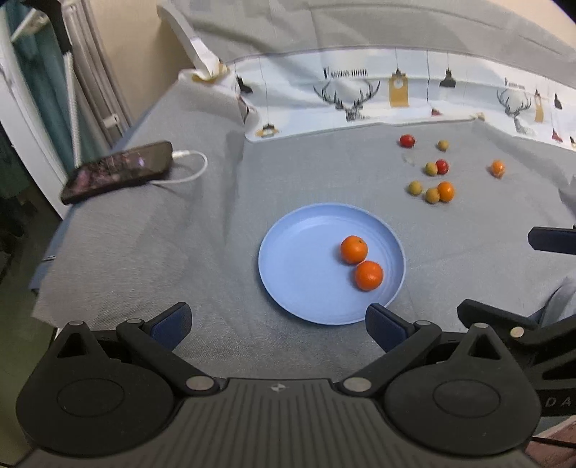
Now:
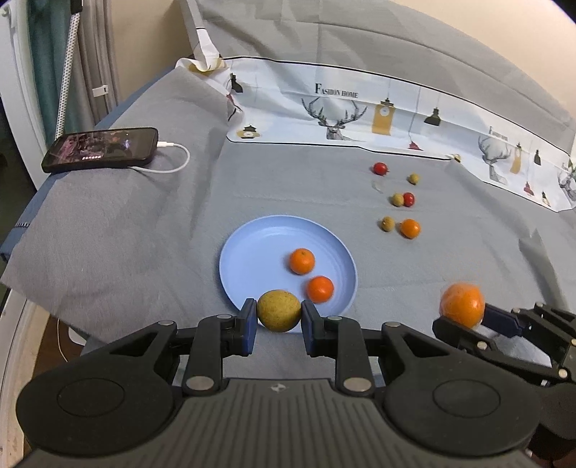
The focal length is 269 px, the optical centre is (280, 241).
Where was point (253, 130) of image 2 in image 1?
[271, 127]
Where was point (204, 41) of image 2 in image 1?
[200, 50]
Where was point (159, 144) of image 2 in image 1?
[174, 155]
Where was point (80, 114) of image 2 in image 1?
[97, 146]
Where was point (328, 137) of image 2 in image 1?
[348, 120]
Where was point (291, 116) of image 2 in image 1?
[307, 107]
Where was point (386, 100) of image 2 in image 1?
[397, 71]
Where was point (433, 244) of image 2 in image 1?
[476, 209]
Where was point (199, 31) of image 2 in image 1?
[193, 42]
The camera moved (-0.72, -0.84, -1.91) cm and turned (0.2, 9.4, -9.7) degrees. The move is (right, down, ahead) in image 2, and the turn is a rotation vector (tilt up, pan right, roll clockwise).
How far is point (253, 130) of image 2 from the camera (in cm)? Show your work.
In image 1: (271, 127)
Lens distortion: too large to triangulate
Estimated depth ≈ 65.9 cm
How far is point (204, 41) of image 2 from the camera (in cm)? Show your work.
In image 1: (200, 50)
Lens distortion: too large to triangulate
Estimated depth ≈ 43.2 cm
